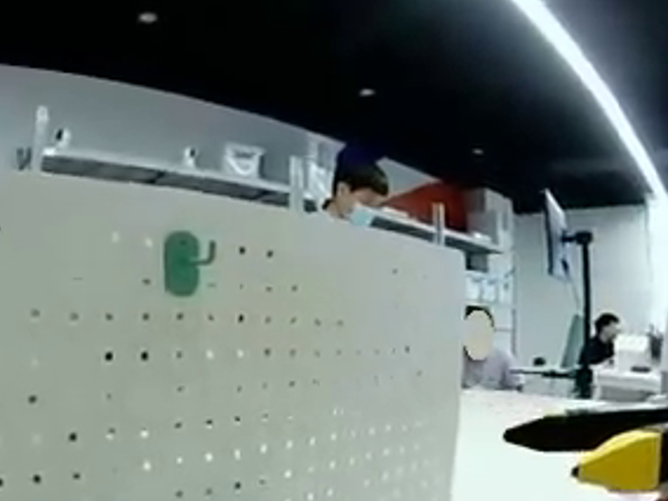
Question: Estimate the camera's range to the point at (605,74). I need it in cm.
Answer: 313.3

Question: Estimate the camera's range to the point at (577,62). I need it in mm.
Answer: 2642

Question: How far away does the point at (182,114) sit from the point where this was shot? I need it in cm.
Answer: 316.2

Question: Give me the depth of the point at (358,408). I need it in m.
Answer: 0.445

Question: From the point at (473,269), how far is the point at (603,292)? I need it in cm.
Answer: 201.1

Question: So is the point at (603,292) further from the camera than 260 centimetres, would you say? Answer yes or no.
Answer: Yes

